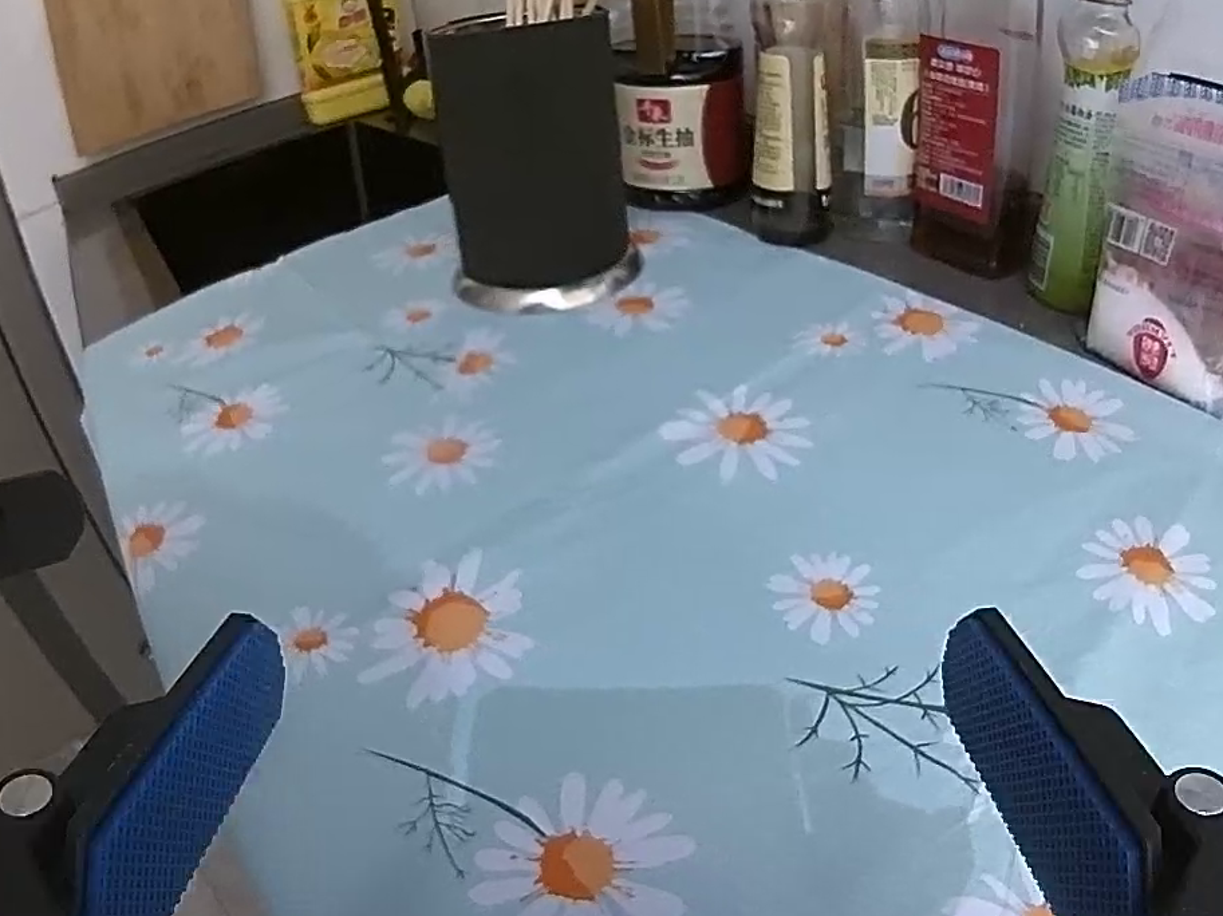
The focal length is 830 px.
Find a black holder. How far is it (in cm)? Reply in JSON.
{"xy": [525, 113], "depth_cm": 42.5}
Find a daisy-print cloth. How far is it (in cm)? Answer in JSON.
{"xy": [615, 832], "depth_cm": 21.0}
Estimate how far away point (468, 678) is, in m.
0.263
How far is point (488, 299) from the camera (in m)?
0.486
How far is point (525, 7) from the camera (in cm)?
47.9
